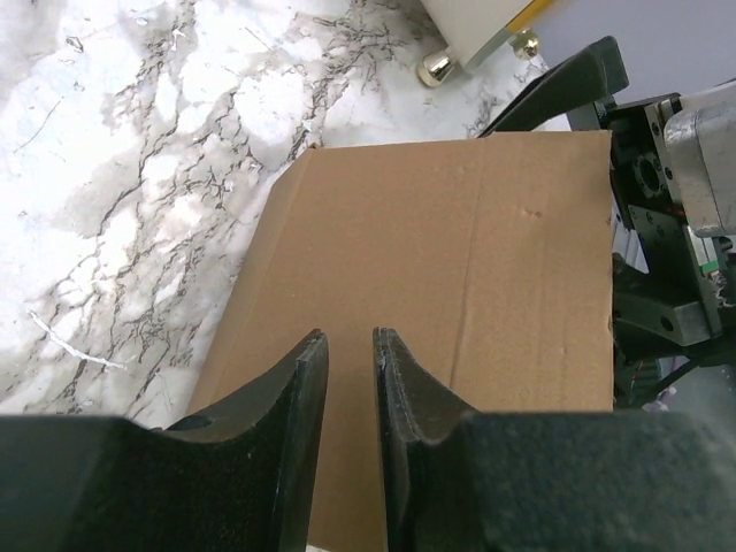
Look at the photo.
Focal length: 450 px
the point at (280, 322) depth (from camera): 7.6 inches.
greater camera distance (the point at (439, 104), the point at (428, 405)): The point at (439, 104).
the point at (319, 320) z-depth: 7.3 inches.
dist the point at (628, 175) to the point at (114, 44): 11.1 inches.
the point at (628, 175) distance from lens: 9.1 inches.
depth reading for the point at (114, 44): 9.4 inches.
